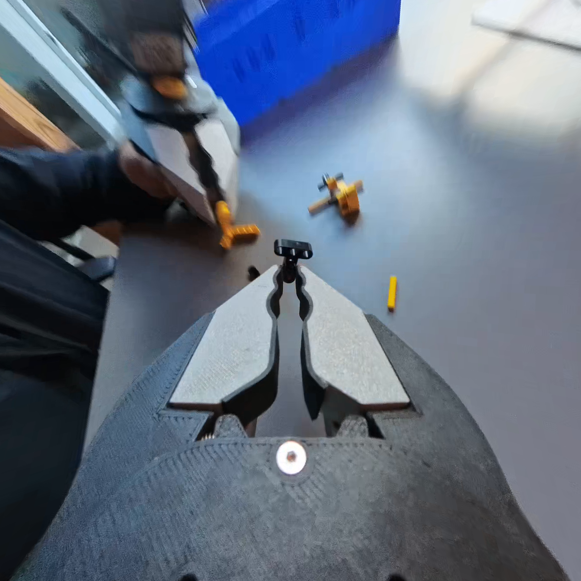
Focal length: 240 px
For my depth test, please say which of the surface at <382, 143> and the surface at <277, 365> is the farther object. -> surface at <382, 143>
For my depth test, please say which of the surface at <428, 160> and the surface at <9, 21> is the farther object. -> surface at <9, 21>
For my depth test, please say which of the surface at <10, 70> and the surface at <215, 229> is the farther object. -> surface at <10, 70>
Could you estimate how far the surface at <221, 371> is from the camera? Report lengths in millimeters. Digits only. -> 72
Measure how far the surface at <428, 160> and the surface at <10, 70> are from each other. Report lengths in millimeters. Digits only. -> 5070
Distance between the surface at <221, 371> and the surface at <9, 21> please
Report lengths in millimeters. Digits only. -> 5216
